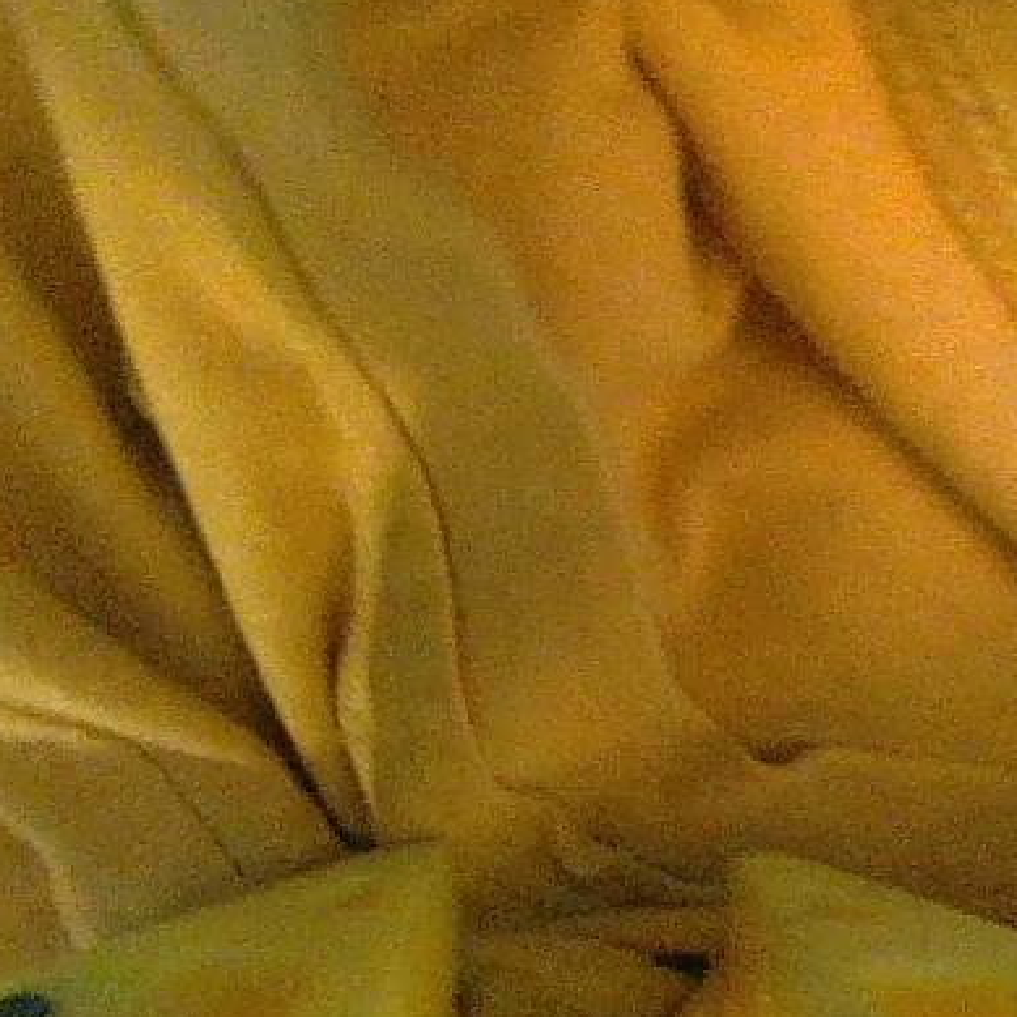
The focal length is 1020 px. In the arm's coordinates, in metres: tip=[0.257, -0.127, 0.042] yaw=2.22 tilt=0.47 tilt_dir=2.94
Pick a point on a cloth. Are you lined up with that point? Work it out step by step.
Cloth: at (610, 401)
Spot straight below the gripper: (586, 895)
Gap right in the picture ≈ 0.005 m
Gap up in the picture ≈ 0.045 m
Picture right, in the arm's axes = (cos(yaw), sin(yaw)) = (cos(2.22), sin(2.22)) = (-0.605, 0.797)
Picture up, in the arm's axes = (-sin(yaw), cos(yaw)) = (-0.797, -0.605)
Move = gap right * picture right + gap up * picture up = 0.005 * (-0.605, 0.797) + 0.045 * (-0.797, -0.605) = (-0.039, -0.023) m
Target = tip + move = (0.257, -0.127) + (-0.039, -0.023) = (0.218, -0.150) m
Distance to move = sqrt((-0.039)^2 + (-0.023)^2) = 0.045 m
Lined up (within 0.02 m)? 0.045 >= 0.02, so no
